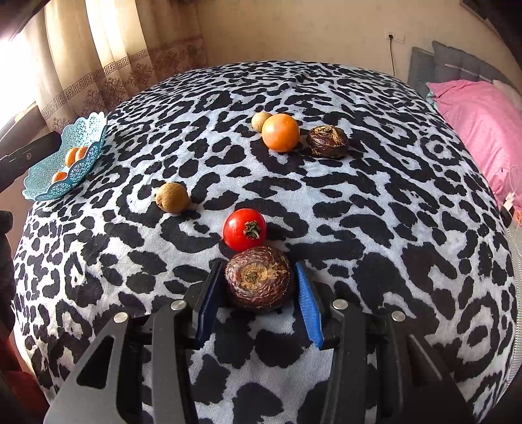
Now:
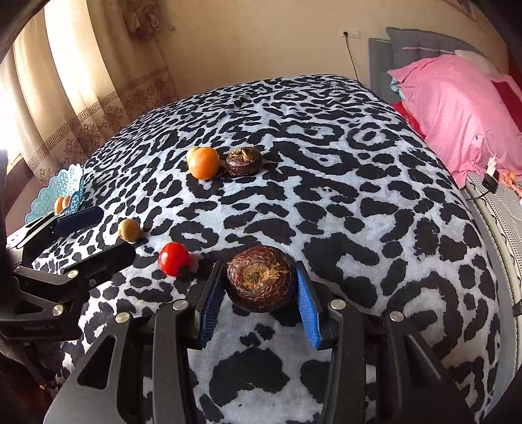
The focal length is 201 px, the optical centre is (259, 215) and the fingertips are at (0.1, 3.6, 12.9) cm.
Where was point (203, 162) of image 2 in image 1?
[285, 131]
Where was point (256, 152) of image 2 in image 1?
[344, 135]
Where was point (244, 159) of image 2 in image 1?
[334, 139]
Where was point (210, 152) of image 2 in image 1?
[291, 121]
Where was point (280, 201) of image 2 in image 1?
[374, 196]
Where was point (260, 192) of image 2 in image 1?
[351, 181]
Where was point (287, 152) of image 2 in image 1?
[370, 144]
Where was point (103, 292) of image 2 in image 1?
[127, 279]
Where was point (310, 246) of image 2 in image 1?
[407, 252]
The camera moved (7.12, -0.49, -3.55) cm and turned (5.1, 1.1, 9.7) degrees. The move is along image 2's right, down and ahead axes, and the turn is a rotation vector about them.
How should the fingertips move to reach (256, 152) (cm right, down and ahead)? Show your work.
In image 1: (344, 135)
Lens distortion: too large to triangulate
Estimated depth ≈ 21.8 cm
Right of the camera ≈ -0.4 cm
Down from the camera ≈ -7.1 cm
From the fingertips = (right, down, depth) − fingertips = (-0.4, -7.1, 21.8) − (0.1, 3.6, 12.9) = (-0.5, -10.7, 8.9) cm
Between the fingers? no
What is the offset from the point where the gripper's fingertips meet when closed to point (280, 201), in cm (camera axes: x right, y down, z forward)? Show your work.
In image 1: (374, 196)
Lens distortion: too large to triangulate
Estimated depth ≈ 18.8 cm
Right of the camera = (x − centre x) × depth / focal length = (280 − 259) × 18.8 / 201 = 2.0 cm
Down from the camera = (y − centre y) × depth / focal length = (201 − 215) × 18.8 / 201 = -1.3 cm
From the fingertips = (right, down, depth) − fingertips = (2.0, -1.3, 18.8) − (0.1, 3.6, 12.9) = (1.9, -4.9, 5.9) cm
Between the fingers? no
